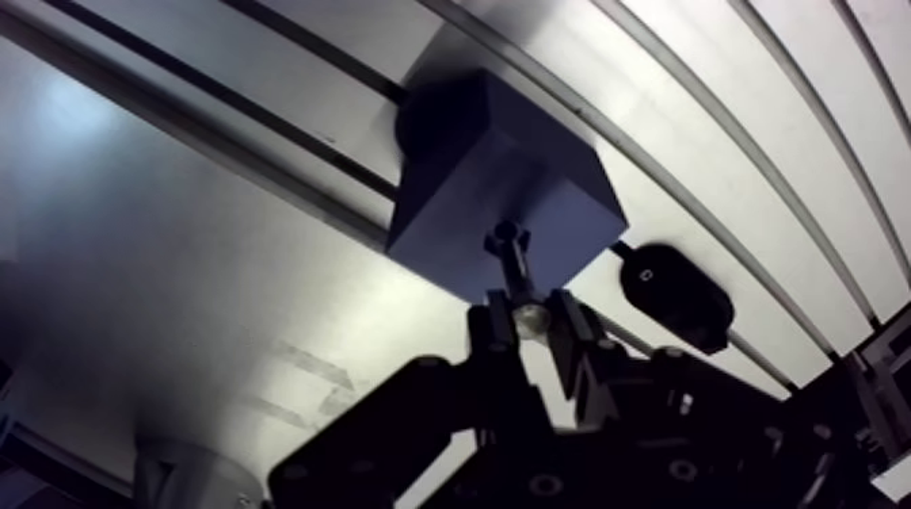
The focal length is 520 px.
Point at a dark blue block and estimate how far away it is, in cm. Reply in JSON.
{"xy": [498, 168], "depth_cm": 19.4}
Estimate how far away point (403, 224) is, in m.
0.218
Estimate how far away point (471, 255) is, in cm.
22.0
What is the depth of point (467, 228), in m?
0.211
